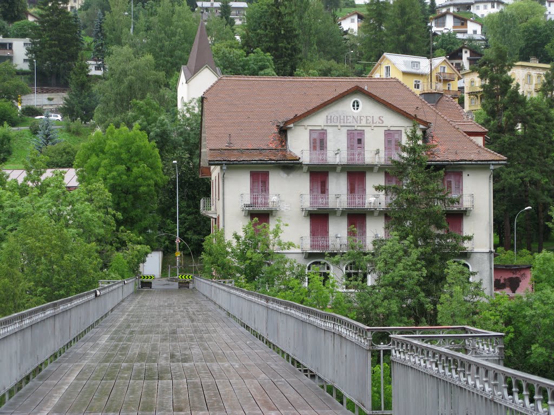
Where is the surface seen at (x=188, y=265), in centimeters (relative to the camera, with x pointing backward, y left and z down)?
(-7600, 778, 504)

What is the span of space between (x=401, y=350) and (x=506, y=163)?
143 ft

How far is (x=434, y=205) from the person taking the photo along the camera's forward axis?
45094mm

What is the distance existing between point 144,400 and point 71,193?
43487 millimetres

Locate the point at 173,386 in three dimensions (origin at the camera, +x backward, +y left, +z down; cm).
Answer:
(-1269, 151, 261)

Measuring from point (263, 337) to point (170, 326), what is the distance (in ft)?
19.8

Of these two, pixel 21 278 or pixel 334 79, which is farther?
pixel 334 79

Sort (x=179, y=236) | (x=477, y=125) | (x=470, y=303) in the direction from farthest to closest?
(x=179, y=236), (x=477, y=125), (x=470, y=303)

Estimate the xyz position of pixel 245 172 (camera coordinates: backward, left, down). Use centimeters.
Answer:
(-4928, 176, -198)

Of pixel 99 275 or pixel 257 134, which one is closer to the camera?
pixel 99 275

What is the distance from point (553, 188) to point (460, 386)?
74691 mm

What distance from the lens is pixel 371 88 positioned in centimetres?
5581

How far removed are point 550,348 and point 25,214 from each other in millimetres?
29852

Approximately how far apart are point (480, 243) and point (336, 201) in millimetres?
8766

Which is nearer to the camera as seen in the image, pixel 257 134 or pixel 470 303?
pixel 470 303

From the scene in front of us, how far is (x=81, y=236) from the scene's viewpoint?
1949 inches

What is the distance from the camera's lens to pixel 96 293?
25016mm

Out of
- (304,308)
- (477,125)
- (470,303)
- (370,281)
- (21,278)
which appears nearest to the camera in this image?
(304,308)

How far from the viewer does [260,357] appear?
1625 cm

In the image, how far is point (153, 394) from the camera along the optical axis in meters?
11.9

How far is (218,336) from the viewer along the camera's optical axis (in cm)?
2100

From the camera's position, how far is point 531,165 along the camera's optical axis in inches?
3039

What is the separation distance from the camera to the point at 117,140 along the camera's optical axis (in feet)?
238
